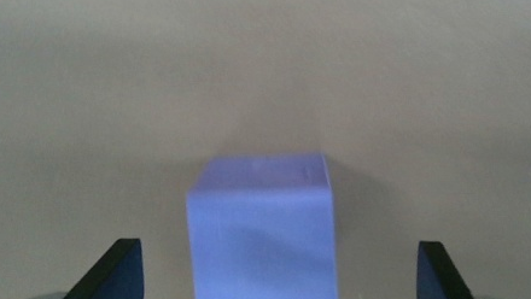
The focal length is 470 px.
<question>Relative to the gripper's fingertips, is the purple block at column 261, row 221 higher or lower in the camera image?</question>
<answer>In the camera image, the purple block at column 261, row 221 appears higher than the gripper's fingertips.</answer>
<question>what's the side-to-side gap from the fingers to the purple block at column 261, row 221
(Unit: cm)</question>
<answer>It's 0.9 cm to the left.</answer>
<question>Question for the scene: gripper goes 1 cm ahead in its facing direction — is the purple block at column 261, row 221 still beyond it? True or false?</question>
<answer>True.</answer>
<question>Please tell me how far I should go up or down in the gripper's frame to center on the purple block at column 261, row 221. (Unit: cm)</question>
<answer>Move 0.6 cm up.</answer>
